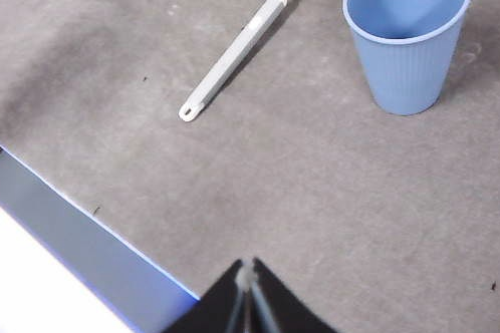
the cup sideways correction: 0.123 m right
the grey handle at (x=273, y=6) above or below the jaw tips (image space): above
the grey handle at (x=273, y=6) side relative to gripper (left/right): right
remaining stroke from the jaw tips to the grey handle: 0.381 m
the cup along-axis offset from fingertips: 0.265 m
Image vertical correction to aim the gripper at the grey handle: up
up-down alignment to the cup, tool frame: 0.076 m up
